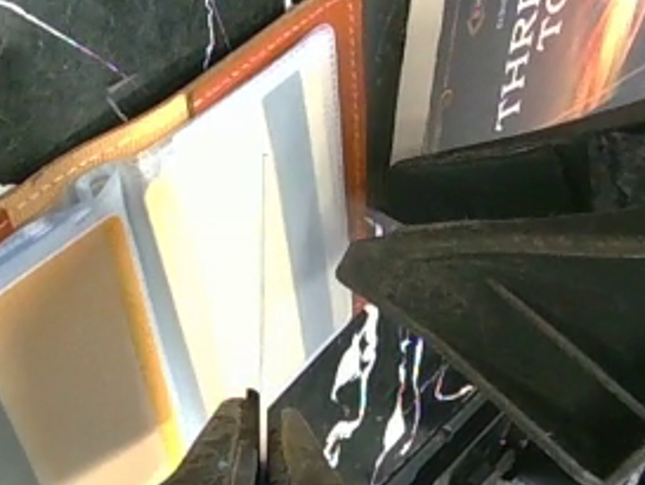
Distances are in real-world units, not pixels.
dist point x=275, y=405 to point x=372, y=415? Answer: Straight line: 7.0 centimetres.
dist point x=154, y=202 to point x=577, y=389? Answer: Straight line: 10.6 centimetres.
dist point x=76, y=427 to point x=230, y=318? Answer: Straight line: 4.6 centimetres.
